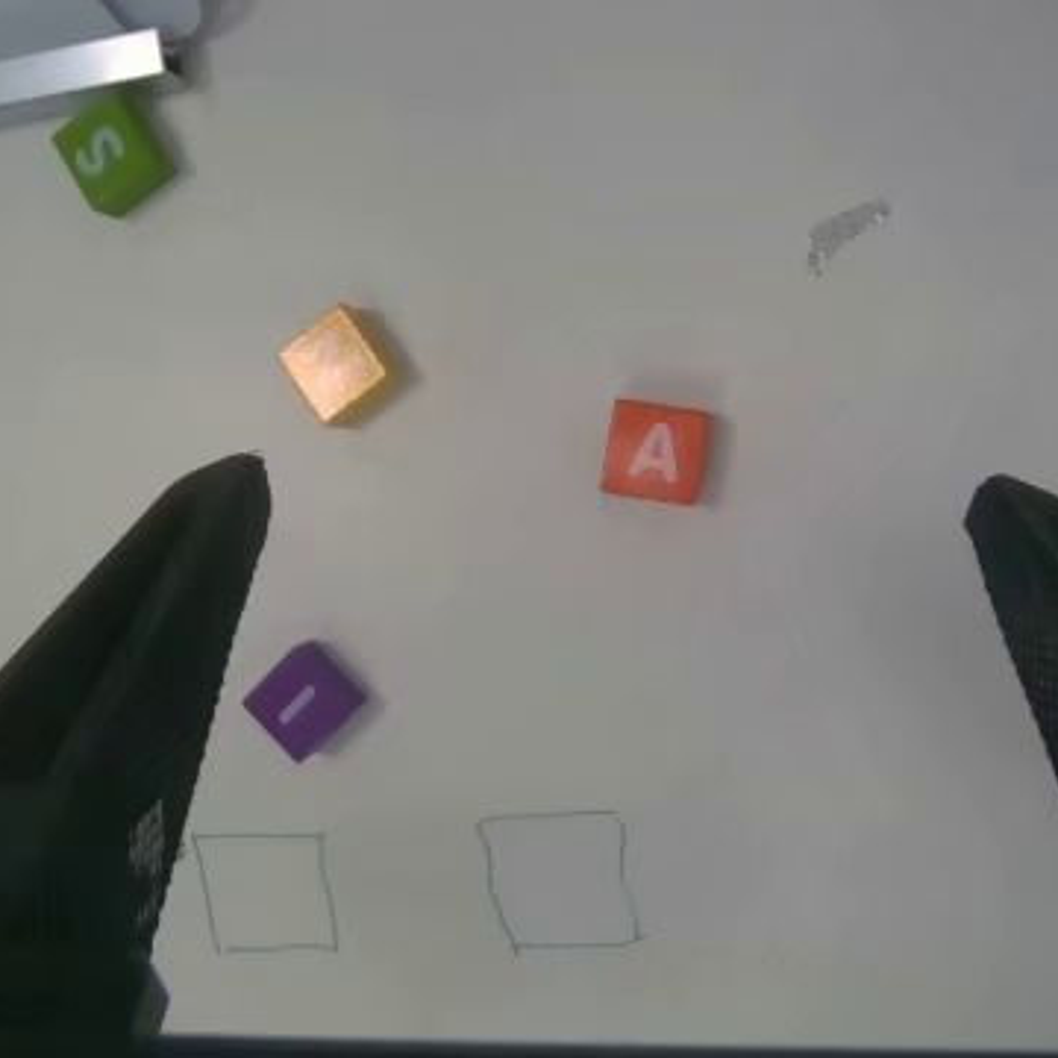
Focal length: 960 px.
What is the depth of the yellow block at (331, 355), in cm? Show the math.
Real size ≈ 3.0 cm
Edges: (312, 327), (364, 401)
Size in pixels = sqrt((364 - 312)^2 + (401 - 327)^2) = 90 px
Depth = focal length * real size / size in pixels = 960 * 3.0 / 90 = 32.0 cm
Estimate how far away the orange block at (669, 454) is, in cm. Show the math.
Real size ≈ 3.0 cm
Edges: (610, 445), (706, 460)
Size in pixels = sqrt((706 - 610)^2 + (460 - 445)^2) = 97 px
Depth = focal length * real size / size in pixels = 960 * 3.0 / 97 = 29.7 cm
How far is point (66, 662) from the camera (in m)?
0.090
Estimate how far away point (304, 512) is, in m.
0.338
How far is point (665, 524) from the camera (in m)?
0.315
